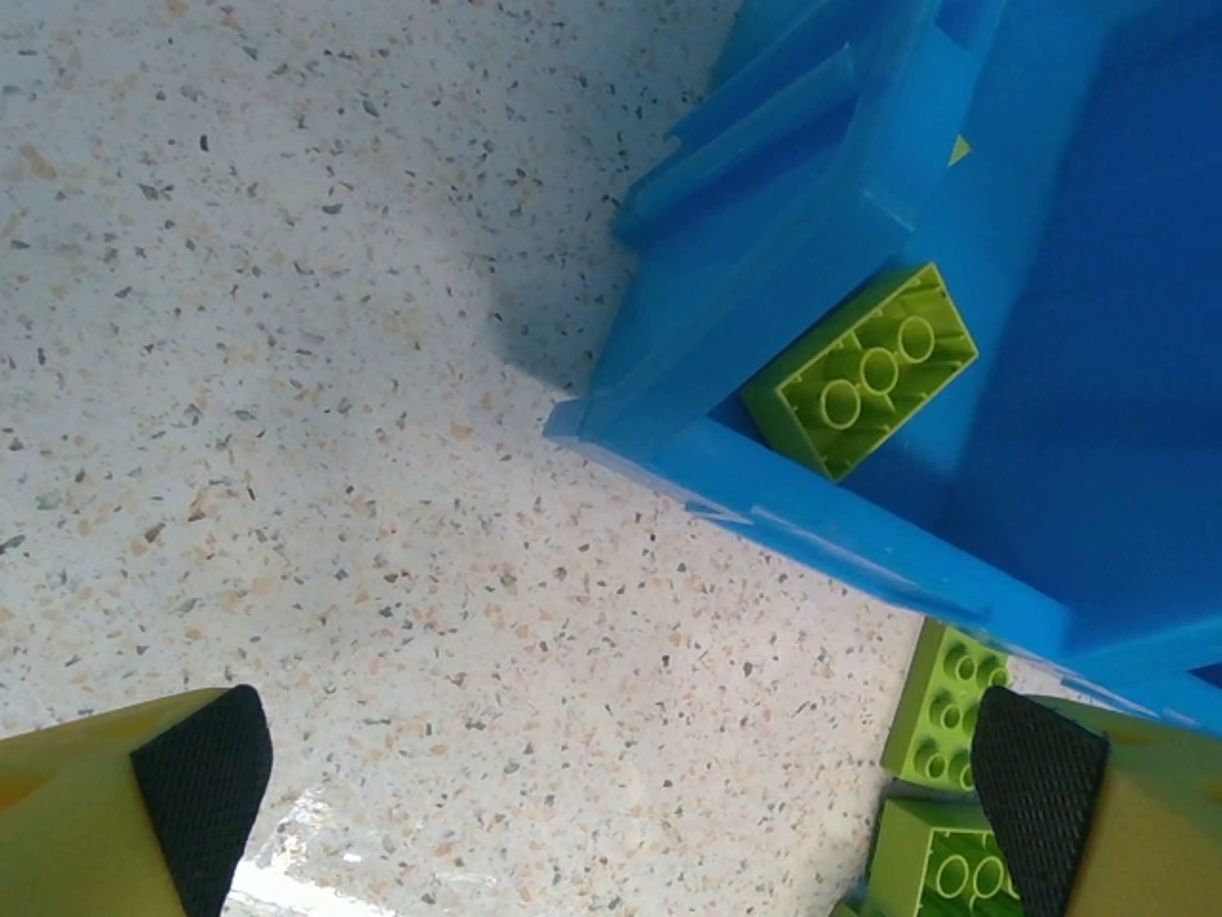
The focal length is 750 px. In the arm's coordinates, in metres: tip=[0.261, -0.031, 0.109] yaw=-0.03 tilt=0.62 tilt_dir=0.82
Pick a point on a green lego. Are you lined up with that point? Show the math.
Green lego: at (860, 369)
Going straight down, the gripper lands at: (451, 588)
Gap right in the picture ≈ 0.103 m
Gap up in the picture ≈ 0.055 m
Picture right, in the arm's axes = (cos(yaw), sin(yaw)) = (cos(-0.03), sin(-0.03)) = (1.000, -0.030)
Picture up, in the arm's axes = (-sin(yaw), cos(yaw)) = (0.030, 1.000)
Move = gap right · picture right + gap up · picture up = 0.103 · (1.000, -0.030) + 0.055 · (0.030, 1.000) = (0.105, 0.052) m
Target = tip + move = (0.261, -0.031) + (0.105, 0.052) = (0.366, 0.021) m
Distance to move = √(0.105² + 0.052²) = 0.117 m
Lined up (within 0.02 m)? 0.117 ≥ 0.02, so no
